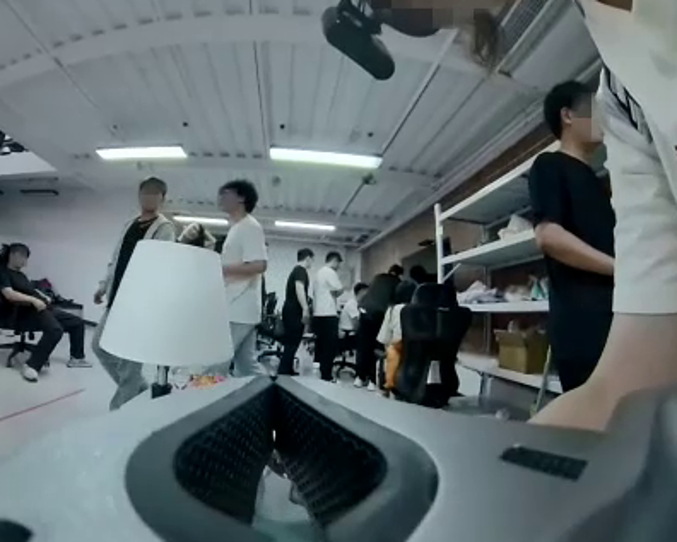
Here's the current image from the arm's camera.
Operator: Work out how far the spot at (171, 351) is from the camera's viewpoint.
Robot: Approximately 29.8 cm.
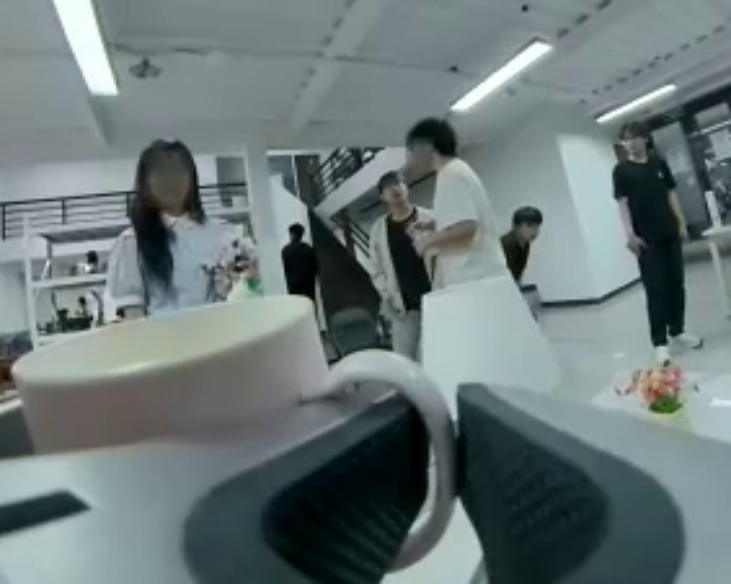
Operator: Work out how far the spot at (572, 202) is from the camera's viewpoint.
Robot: Approximately 479.4 cm.
